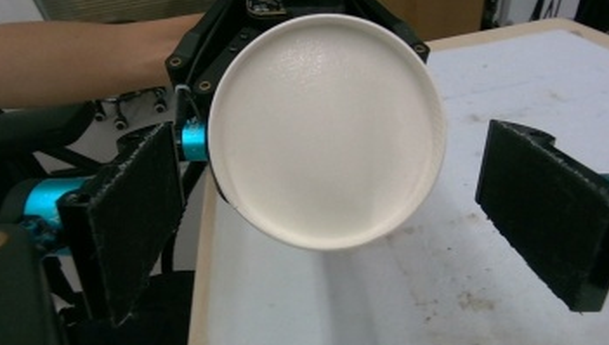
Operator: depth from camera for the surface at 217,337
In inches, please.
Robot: It's 9.9 in away.
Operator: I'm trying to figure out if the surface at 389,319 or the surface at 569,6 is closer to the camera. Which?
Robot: The surface at 389,319 is closer.
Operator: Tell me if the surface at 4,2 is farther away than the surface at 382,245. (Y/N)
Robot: Y.
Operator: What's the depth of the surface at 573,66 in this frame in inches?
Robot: Its depth is about 18.1 in.
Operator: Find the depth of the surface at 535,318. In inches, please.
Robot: It's roughly 9.1 in from the lens.
